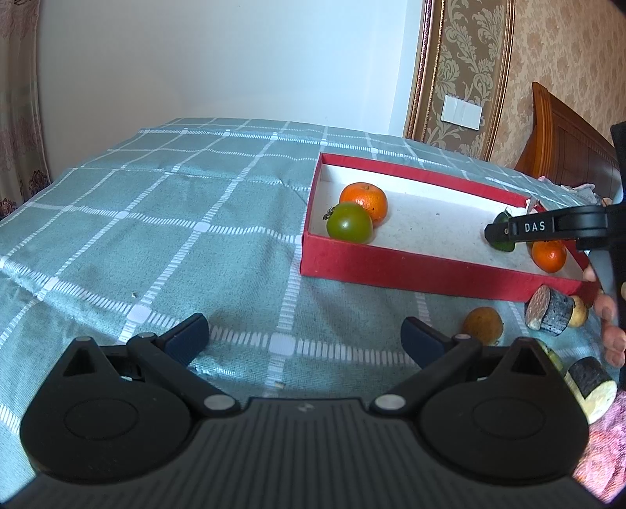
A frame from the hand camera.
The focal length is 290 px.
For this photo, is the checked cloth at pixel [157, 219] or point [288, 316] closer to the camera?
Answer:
point [288, 316]
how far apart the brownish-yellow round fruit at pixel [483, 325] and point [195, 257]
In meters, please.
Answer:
0.201 meters
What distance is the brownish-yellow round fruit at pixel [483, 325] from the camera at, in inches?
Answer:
5.9 inches
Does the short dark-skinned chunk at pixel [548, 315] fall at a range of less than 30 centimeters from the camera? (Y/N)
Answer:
Y
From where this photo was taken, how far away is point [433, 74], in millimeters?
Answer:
707 millimeters
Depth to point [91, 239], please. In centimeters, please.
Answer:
20.5 centimeters
